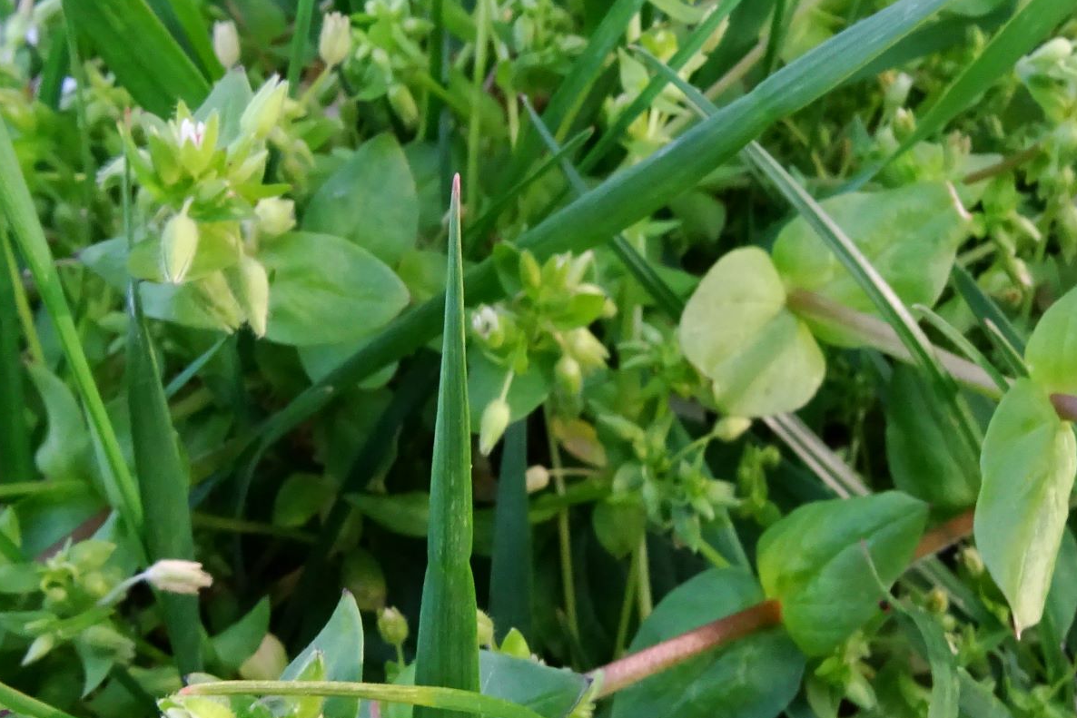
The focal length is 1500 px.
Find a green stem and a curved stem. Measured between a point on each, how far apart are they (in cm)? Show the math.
Green stem: pixel (1069, 404), depth ≈ 8.3 cm
Curved stem: pixel (682, 648), depth ≈ 8.6 cm
Difference across the image ≈ 2.6 cm
Depth difference = 8.6 − 8.3 = 0.3 cm
Distance = √(difference across the image² + depth difference²) = √(2.6² + 0.3²) = 2.6 cm
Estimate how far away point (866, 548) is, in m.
0.083
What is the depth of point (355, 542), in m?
0.098
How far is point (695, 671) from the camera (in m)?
0.087
